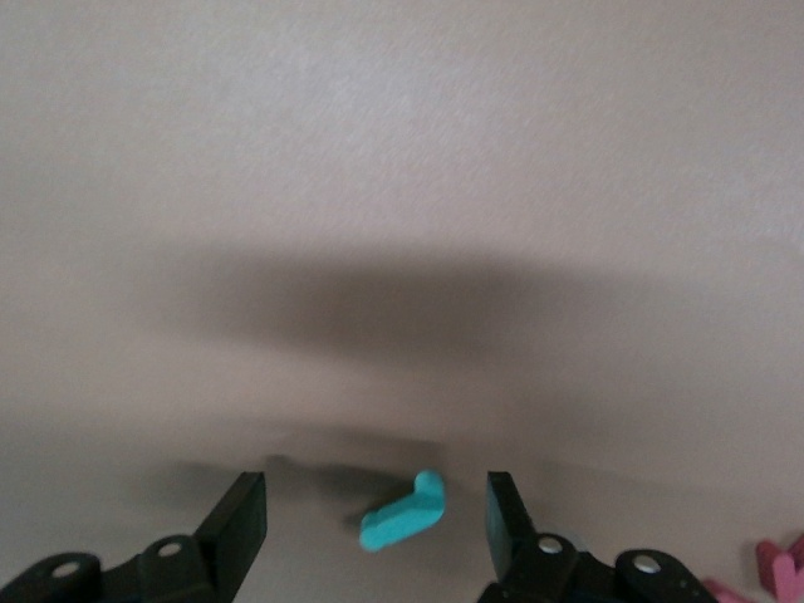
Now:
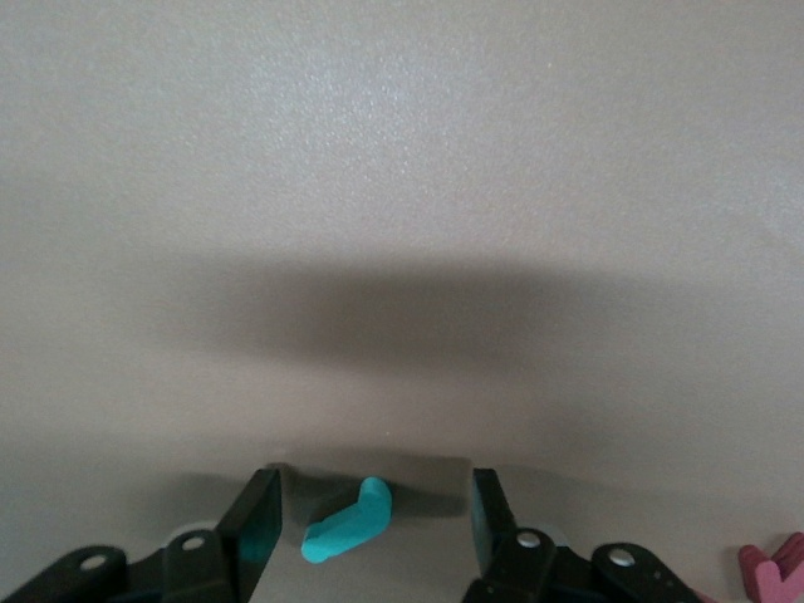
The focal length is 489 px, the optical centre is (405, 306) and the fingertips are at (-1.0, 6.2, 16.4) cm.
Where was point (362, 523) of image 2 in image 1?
[417, 513]
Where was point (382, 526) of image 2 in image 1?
[436, 517]
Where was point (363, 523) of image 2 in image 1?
[418, 513]
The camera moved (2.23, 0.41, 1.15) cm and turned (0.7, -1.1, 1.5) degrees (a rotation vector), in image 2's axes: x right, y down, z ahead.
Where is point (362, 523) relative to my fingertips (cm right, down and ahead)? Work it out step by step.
Match in image 1: (417, 513)
Lens distortion: small
With the camera's turn undone = (417, 513) rotated by (-0.7, 1.1, -1.5) degrees = (432, 520)
Shift in x = 432 - 362 = 70 px
Pixels from centre = 432 - 405 = 27 px
Depth = (focal length * move right - pixels from centre * move ahead) / shift = (489 * 2.23 - 27 * 1.15) / 70 = (1090.47 - 31.05) / 70 = 1059.42 / 70 = 15.1 cm
Right of the camera = (x - centre x) * depth / focal length = (362 - 405) * 15.1 / 489 = -1.3 cm
Down from the camera = (y - centre y) * depth / focal length = (523 - 306) * 15.1 / 489 = 6.7 cm
From the fingertips = (right, down, depth) - fingertips = (-1.3, 6.7, 15.1) - (-1.0, 6.2, 16.4) = (-0.3, 0.5, -1.3) cm
Would the fingertips close on that exact spot? yes
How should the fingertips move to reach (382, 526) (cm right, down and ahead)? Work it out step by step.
Match in image 1: (436, 517)
Lens distortion: small
With the camera's turn undone = (436, 517) rotated by (-0.7, 1.1, -1.5) degrees = (451, 523)
Shift in x = 451 - 382 = 69 px
Pixels from centre = 451 - 405 = 46 px
Depth = (focal length * move right - pixels from centre * move ahead) / shift = (489 * 2.23 - 46 * 1.15) / 69 = (1090.47 - 52.9) / 69 = 1037.57 / 69 = 15.0 cm
Right of the camera = (x - centre x) * depth / focal length = (382 - 405) * 15.0 / 489 = -0.7 cm
Down from the camera = (y - centre y) * depth / focal length = (526 - 306) * 15.0 / 489 = 6.7 cm
From the fingertips = (right, down, depth) - fingertips = (-0.7, 6.7, 15.0) - (-1.0, 6.2, 16.4) = (0.3, 0.5, -1.4) cm
Would the fingertips close on that exact spot? yes
